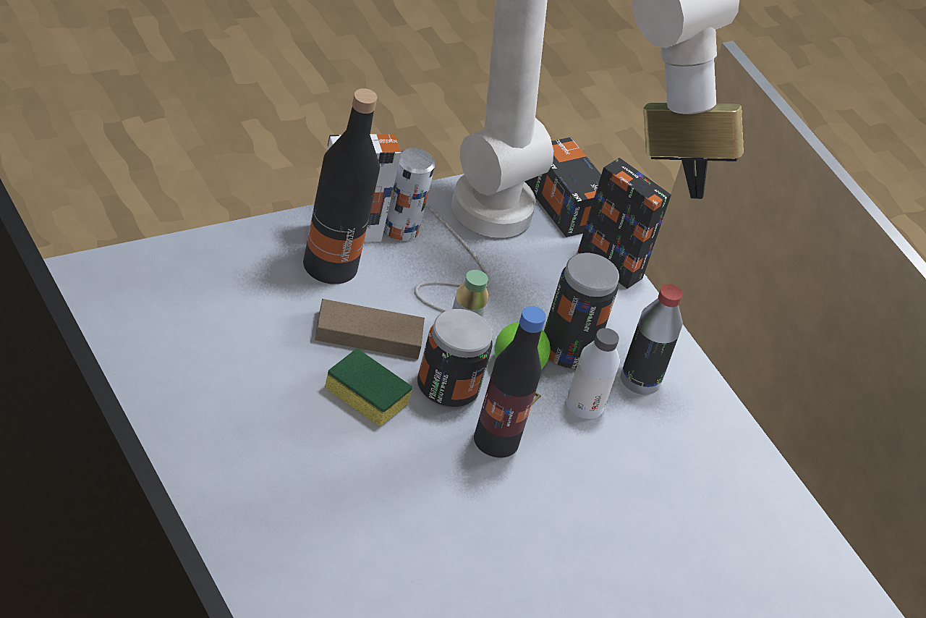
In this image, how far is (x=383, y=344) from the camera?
3003mm

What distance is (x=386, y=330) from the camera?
3.011 metres

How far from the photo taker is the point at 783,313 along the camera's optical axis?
134.17 inches

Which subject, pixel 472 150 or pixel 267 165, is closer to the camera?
pixel 472 150

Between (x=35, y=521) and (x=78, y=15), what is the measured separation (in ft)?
7.711

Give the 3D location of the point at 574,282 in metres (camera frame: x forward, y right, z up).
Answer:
(2.964, 0.146, 0.035)

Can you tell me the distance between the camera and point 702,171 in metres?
2.884

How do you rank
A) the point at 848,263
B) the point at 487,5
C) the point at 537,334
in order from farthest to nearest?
the point at 487,5 > the point at 848,263 > the point at 537,334

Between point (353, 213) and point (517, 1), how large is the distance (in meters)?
0.357

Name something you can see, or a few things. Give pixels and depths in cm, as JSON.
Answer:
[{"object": "box", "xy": [624, 220], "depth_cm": 314.3}, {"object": "bottle", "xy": [653, 342], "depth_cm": 298.8}]

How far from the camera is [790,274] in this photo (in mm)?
3373

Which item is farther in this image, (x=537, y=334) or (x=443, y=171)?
(x=443, y=171)

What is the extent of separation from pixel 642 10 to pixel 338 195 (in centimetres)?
48.0

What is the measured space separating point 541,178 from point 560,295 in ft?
1.084

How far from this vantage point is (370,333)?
3001mm

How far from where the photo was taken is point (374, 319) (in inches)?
118.96

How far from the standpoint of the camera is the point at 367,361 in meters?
2.951

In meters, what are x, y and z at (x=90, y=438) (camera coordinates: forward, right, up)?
(2.203, -0.363, -0.126)
